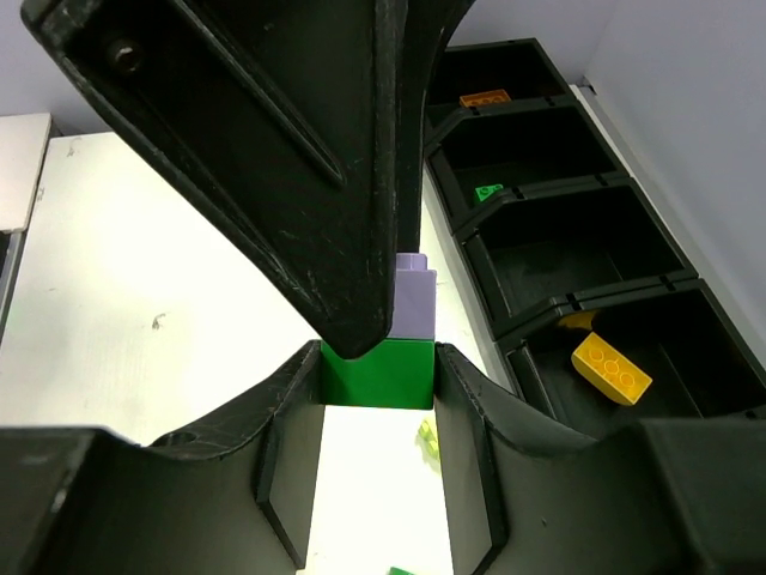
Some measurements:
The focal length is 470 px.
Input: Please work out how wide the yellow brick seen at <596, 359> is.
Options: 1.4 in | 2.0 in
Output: 1.4 in
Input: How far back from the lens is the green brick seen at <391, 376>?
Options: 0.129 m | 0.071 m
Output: 0.129 m
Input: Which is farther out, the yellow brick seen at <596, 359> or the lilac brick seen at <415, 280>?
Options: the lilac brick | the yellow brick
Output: the yellow brick
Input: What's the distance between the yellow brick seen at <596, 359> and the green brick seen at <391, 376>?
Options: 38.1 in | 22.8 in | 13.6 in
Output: 13.6 in
